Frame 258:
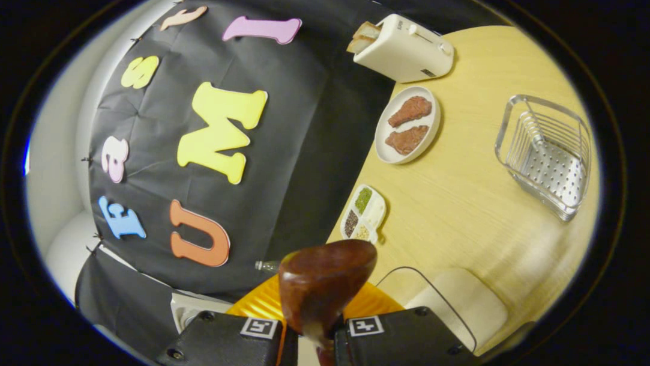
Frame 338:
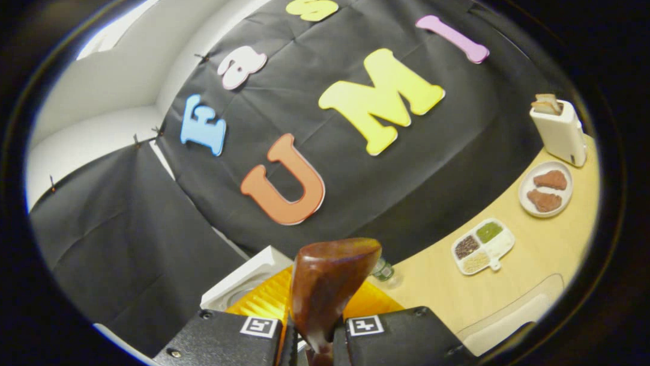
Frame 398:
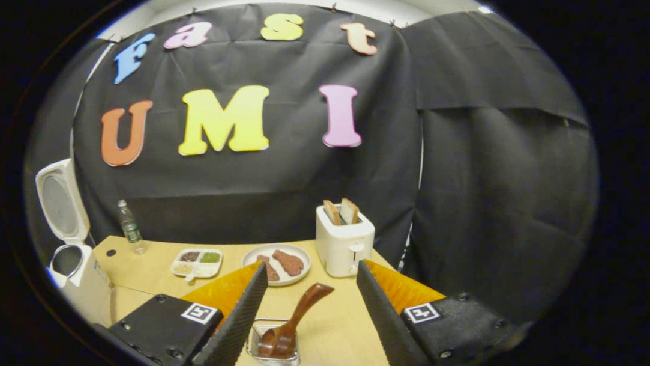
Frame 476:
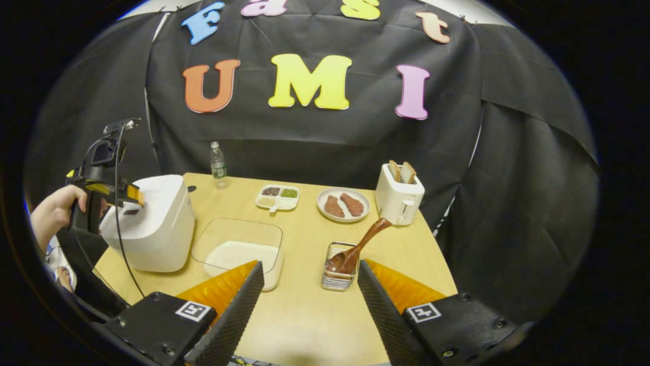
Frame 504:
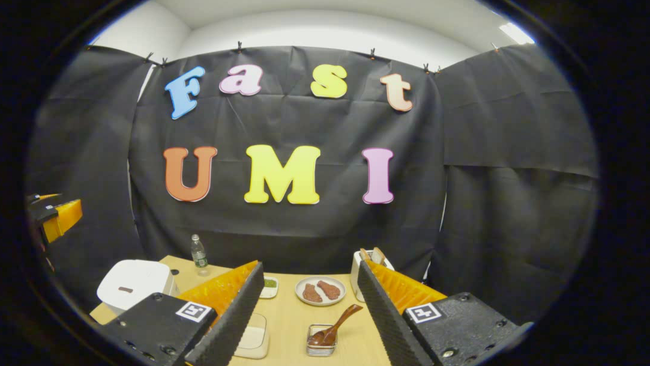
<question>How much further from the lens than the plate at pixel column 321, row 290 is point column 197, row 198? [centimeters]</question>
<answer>roughly 14.5 cm</answer>
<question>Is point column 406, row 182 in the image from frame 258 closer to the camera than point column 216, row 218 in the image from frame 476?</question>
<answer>yep</answer>
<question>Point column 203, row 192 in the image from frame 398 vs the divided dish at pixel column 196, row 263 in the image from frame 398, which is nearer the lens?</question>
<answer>the divided dish at pixel column 196, row 263 in the image from frame 398</answer>
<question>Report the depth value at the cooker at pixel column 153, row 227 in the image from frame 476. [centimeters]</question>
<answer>roughly 28.0 cm</answer>
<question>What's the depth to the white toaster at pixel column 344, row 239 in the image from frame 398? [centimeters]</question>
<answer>roughly 43.4 cm</answer>
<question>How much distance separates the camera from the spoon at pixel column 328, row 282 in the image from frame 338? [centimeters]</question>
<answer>roughly 5.5 cm</answer>
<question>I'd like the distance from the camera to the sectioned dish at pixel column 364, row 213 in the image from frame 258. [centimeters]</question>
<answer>roughly 47.0 cm</answer>
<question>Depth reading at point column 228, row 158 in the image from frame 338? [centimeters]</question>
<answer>roughly 72.5 cm</answer>
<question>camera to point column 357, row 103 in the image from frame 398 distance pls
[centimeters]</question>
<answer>roughly 79.6 cm</answer>
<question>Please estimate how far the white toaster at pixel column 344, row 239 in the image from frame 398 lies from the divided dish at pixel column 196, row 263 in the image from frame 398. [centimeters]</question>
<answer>roughly 45.3 cm</answer>
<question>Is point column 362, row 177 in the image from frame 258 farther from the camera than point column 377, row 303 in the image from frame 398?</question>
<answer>yep</answer>
